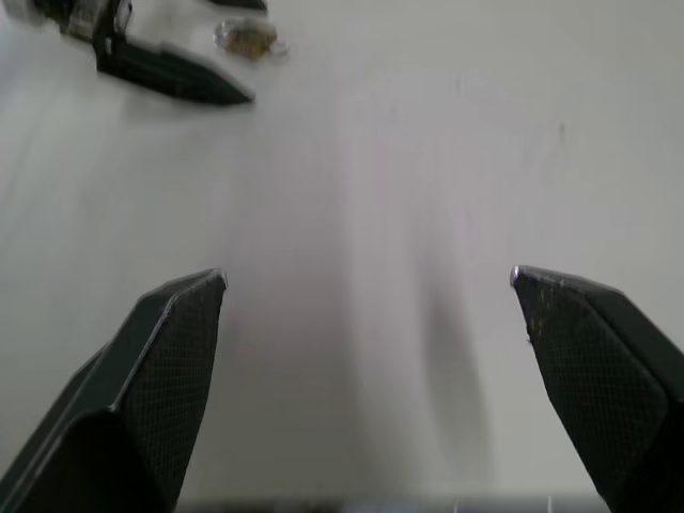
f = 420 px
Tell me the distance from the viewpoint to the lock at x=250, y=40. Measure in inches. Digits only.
9.4

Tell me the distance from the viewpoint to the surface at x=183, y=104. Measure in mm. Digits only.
224

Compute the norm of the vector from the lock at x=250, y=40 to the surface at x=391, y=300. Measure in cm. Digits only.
17.3

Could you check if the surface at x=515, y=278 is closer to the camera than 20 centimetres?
yes

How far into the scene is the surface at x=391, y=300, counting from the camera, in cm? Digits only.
16.2

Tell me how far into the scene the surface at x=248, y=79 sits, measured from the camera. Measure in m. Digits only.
0.223

